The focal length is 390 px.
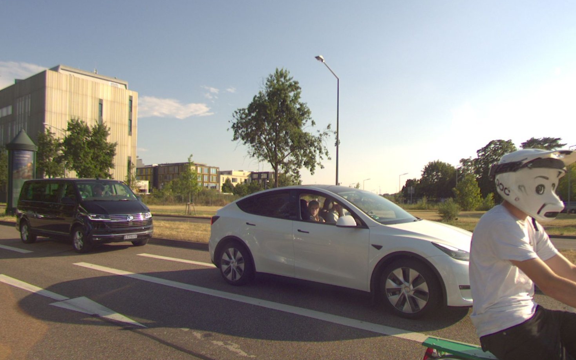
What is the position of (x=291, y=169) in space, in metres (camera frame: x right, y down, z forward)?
(0.30, -0.77, 27.96)

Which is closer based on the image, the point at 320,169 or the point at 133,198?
the point at 133,198

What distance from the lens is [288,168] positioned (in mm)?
31096

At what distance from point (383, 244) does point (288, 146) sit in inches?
1016

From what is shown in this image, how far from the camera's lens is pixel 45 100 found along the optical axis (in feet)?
232

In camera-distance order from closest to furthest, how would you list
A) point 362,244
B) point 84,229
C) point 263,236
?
point 362,244
point 263,236
point 84,229

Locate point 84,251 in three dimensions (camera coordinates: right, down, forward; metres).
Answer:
(-5.13, 1.75, 9.87)

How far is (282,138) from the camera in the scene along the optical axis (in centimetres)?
2984

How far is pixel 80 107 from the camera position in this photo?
2976 inches

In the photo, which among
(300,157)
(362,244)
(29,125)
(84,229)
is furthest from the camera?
(29,125)

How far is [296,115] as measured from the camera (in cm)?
2732

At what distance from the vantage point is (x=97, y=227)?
31.9ft

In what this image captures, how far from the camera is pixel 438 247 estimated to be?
4410 millimetres

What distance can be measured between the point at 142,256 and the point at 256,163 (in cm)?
2187

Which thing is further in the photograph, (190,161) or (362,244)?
(190,161)

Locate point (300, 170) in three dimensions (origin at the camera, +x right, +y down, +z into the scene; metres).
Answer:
(1.02, -0.74, 31.62)

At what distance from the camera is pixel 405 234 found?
185 inches

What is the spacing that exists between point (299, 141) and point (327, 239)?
75.4ft

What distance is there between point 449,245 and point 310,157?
22979mm

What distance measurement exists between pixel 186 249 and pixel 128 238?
4.95ft

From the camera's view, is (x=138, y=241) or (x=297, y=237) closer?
(x=297, y=237)

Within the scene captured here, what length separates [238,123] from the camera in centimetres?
3031

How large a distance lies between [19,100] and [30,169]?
67152 millimetres
